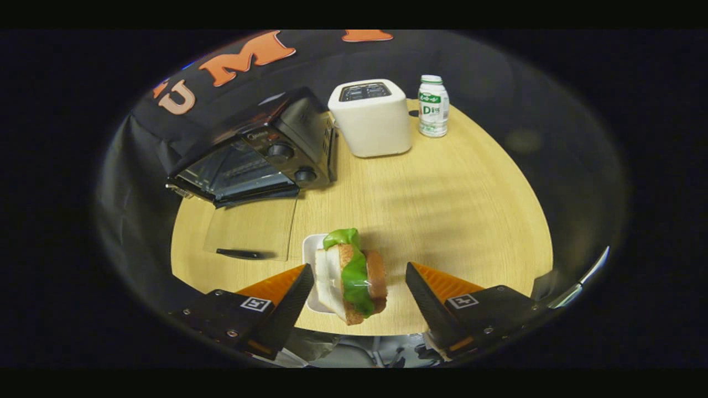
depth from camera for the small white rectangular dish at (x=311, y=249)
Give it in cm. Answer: Estimated at 27 centimeters.
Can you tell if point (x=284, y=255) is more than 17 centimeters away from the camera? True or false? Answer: True.
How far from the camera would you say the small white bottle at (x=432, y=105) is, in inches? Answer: Its depth is about 11 inches.
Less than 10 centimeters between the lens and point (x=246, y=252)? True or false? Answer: False.
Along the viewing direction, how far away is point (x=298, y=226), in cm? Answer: Estimated at 32 centimeters.
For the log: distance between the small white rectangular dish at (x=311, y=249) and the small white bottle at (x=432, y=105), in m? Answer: 0.38 meters or so.
